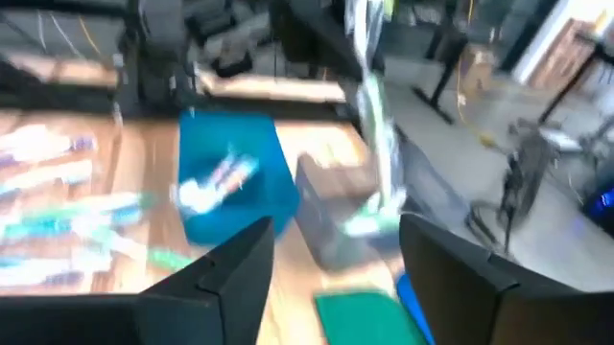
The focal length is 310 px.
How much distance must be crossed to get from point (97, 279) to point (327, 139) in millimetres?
407

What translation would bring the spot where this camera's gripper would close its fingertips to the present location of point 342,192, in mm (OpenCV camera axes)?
(35, 12, 360)

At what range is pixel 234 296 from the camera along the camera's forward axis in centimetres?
6.5

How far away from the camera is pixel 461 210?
0.373 meters

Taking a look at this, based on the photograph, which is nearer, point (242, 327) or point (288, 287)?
point (242, 327)

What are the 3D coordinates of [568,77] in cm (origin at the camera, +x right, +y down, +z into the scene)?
(306.9, -114.0, 367.9)

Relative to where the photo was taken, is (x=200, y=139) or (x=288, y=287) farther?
(x=200, y=139)

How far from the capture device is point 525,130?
3032 millimetres

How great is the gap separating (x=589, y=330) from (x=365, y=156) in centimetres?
52.9

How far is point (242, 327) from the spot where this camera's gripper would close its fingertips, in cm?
5.0

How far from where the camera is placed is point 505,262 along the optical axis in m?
0.070

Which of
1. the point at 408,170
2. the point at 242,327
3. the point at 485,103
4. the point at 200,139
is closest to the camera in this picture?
the point at 242,327

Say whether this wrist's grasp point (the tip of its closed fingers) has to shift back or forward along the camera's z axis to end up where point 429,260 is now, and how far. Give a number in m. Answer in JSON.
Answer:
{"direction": "back", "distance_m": 0.025}

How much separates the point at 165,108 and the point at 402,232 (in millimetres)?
500

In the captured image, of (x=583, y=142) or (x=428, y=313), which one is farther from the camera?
(x=583, y=142)

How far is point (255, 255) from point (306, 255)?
0.298 meters

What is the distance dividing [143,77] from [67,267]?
29.9 centimetres

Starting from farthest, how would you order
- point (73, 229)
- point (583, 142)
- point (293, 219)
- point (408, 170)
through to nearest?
point (583, 142)
point (408, 170)
point (293, 219)
point (73, 229)

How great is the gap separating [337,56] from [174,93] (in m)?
0.416

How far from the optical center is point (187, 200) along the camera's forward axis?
0.299 m

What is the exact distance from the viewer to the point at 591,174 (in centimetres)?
262.0

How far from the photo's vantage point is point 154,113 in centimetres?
49.5

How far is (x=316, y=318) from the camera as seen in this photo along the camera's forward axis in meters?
0.308

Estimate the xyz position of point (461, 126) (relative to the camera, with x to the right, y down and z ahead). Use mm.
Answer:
(1425, -439, 2950)

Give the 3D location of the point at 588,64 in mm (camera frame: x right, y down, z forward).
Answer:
(2474, -964, 2752)

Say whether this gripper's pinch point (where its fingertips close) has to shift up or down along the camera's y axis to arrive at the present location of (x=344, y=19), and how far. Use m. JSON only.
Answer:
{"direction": "up", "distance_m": 0.109}

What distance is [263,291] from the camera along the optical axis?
0.287ft
